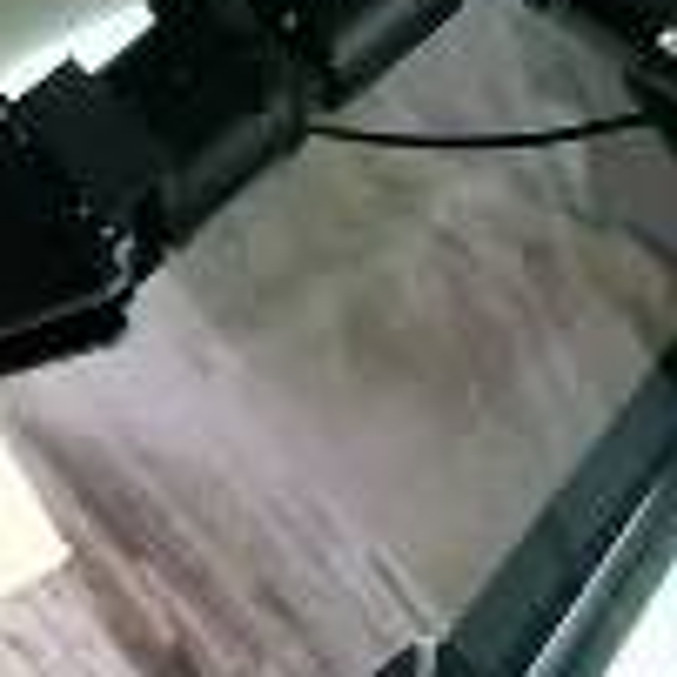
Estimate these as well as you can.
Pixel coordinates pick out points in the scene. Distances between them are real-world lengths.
**Compute the norm of the vector from the spot at pixel (372,244) to the spot at pixel (358,646).**
18.6 cm

**Could you check which is nearer to the camera, the spot at pixel (573,479) or the spot at pixel (358,646)?**
The spot at pixel (358,646)

**Which of the spot at pixel (445,492) and the spot at pixel (43,392) is at the greater distance from the camera?**
The spot at pixel (445,492)

